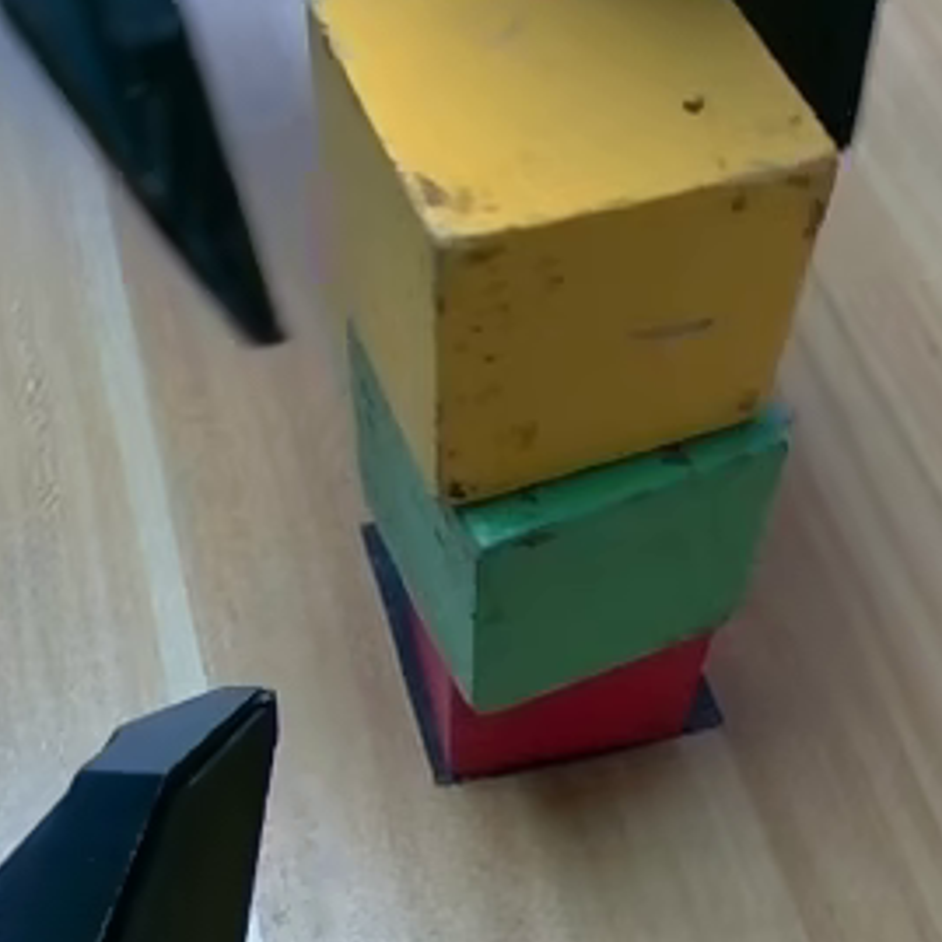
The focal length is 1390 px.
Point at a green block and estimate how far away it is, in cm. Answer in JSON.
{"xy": [565, 579], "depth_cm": 16.3}
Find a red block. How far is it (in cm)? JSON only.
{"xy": [635, 702], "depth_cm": 21.5}
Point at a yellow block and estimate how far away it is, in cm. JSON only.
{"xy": [576, 166], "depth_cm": 12.3}
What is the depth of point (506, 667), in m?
0.175
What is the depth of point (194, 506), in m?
0.246
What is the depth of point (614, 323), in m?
0.134
